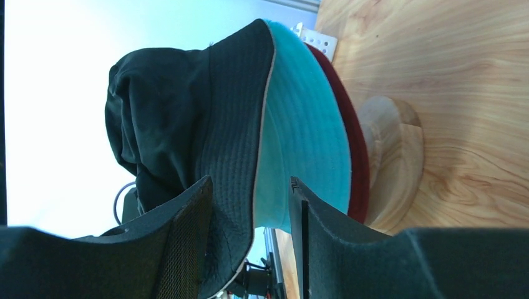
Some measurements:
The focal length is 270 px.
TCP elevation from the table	15 cm
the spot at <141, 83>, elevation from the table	24 cm
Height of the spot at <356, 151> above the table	7 cm
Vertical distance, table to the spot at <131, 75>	25 cm
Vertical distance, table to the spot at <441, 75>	0 cm
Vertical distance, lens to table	16 cm
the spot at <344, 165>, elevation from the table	8 cm
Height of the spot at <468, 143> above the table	0 cm
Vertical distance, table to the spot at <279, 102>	14 cm
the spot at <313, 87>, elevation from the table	11 cm
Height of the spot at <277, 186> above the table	12 cm
